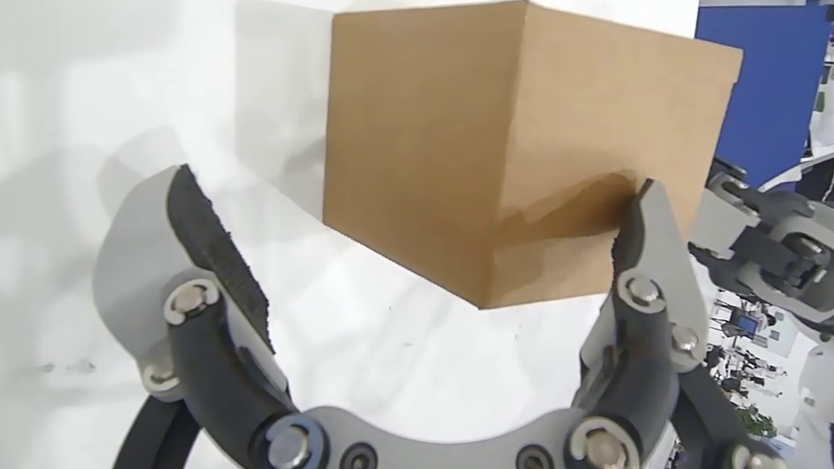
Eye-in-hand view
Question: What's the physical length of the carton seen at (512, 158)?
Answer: ~13.6 centimeters

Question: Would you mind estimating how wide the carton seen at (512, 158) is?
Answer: ~7.8 centimeters

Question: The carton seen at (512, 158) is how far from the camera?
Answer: ~10.3 centimeters

